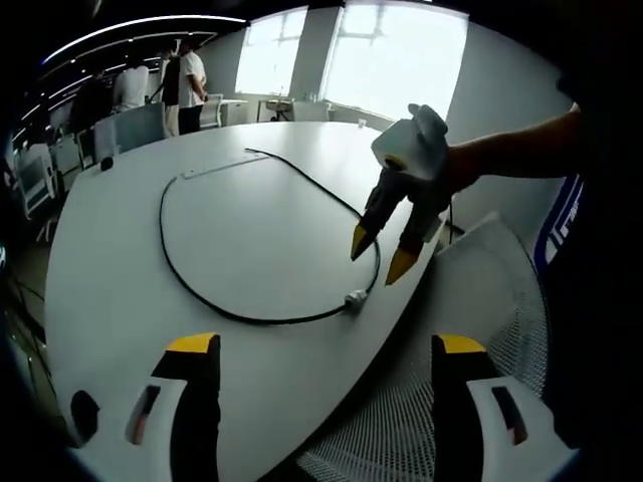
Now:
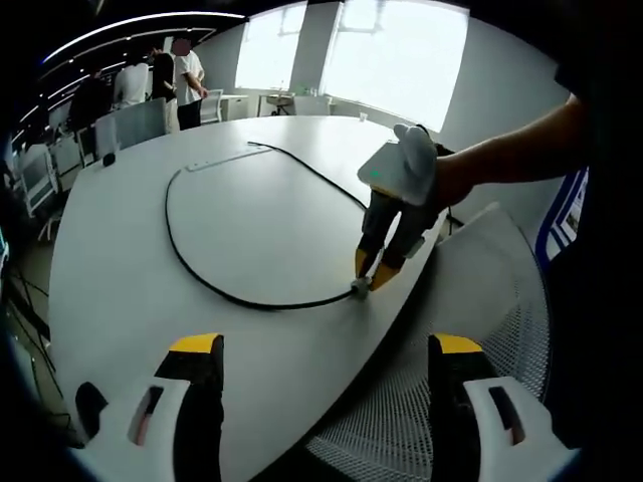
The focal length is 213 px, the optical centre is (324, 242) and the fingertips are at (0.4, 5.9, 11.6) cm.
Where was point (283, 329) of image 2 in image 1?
[277, 344]
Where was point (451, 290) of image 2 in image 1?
[449, 302]
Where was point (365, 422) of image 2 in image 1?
[356, 438]
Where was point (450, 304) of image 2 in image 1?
[447, 317]
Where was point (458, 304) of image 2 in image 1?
[456, 317]
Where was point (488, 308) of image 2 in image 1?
[487, 315]
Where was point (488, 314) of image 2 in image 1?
[487, 321]
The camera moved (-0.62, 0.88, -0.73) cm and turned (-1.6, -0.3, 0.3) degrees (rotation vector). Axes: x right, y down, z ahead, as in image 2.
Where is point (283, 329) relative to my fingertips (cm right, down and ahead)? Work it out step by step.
In image 1: (277, 344)
Lens distortion: small
Corrected for the turn = (277, 344) rotated by (1.6, 0.3, -0.3) degrees = (279, 337)
Shift in y = 337 − 329 = 8 px, too small to triangulate
Estimated depth ≈ 22.5 cm
Right of the camera ≈ -4.7 cm
Down from the camera ≈ 9.9 cm
From the fingertips = (right, down, depth) − fingertips = (-4.7, 9.9, 22.5) − (0.4, 5.9, 11.6) = (-5.1, 4.0, 10.9) cm
Between the fingers? no
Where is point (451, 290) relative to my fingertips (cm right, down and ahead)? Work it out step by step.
In image 1: (449, 302)
Lens distortion: too large to triangulate
Estimated depth ≈ 27.8 cm
Right of the camera ≈ 19.4 cm
Down from the camera ≈ 7.3 cm
From the fingertips = (right, down, depth) − fingertips = (19.4, 7.3, 27.8) − (0.4, 5.9, 11.6) = (19.0, 1.4, 16.2) cm
Between the fingers? no
